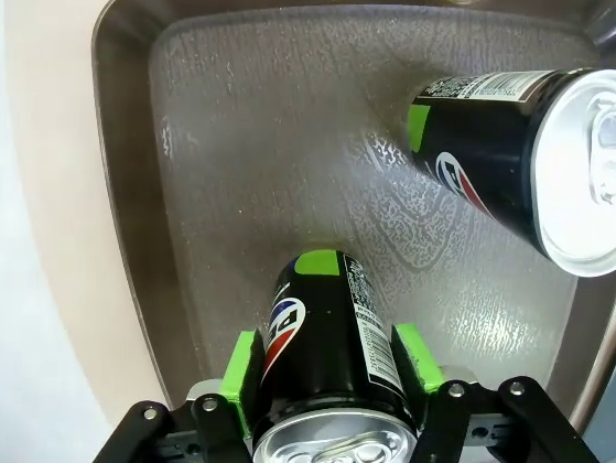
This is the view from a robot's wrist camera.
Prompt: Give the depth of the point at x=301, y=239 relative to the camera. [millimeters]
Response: About 206 millimeters.

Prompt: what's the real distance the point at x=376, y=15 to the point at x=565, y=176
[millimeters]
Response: About 130 millimeters.

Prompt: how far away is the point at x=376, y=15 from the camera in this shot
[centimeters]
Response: About 16.7 centimeters.

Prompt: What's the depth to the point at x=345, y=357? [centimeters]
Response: About 11.7 centimeters.

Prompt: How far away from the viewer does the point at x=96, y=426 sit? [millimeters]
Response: About 269 millimeters.

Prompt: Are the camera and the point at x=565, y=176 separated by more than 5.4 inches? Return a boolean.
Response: False

